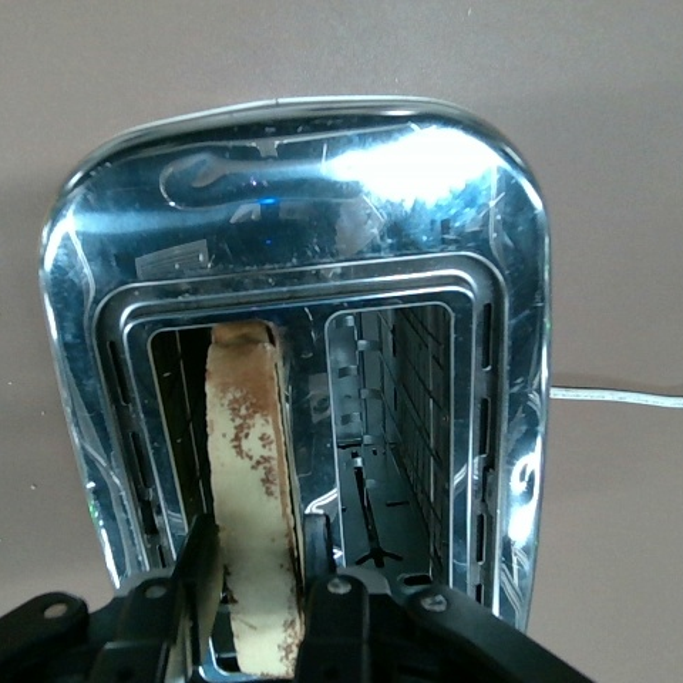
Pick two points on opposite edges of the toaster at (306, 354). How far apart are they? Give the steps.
True size ≈ 14.8 cm
Edges: (52, 341), (548, 367)
Size in pixels = √((548 − 52)² + (367 − 341)²) = 497 px
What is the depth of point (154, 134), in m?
0.142
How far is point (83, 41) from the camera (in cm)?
28.9
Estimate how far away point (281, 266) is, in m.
0.149
